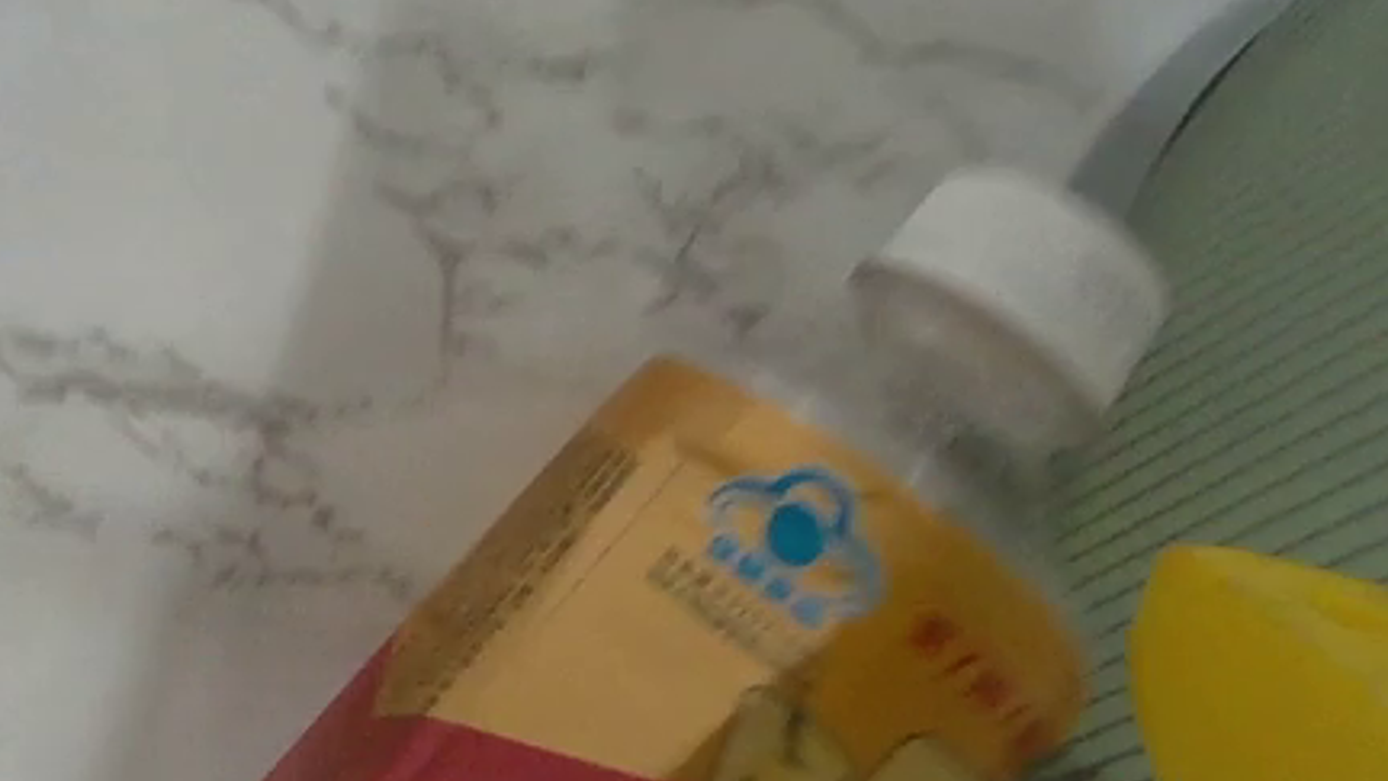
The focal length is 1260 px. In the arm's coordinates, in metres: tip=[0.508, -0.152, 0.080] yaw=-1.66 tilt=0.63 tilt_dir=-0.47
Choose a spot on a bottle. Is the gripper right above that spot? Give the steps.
Bottle: pixel (702, 734)
Where the gripper would land: (405, 480)
Error right in the image ≈ 0.017 m
Error up in the image ≈ -0.014 m
Image right, in the arm's axes = (cos(yaw), sin(yaw)) = (cos(-1.66), sin(-1.66)) = (-0.089, -0.996)
Image up, in the arm's axes = (-sin(yaw), cos(yaw)) = (0.996, -0.089)
Move = error right × image right + error up × image up = 0.017 × (-0.089, -0.996) + (-0.014) × (0.996, -0.089) = (-0.015, -0.016) m
New position = tip + move = (0.508, -0.152) + (-0.015, -0.016) = (0.493, -0.168) m
Length of the move = √((-0.015)² + (-0.016)²) = 0.022 m
Lined up (within 0.02 m)? 0.022 ≥ 0.02, so no
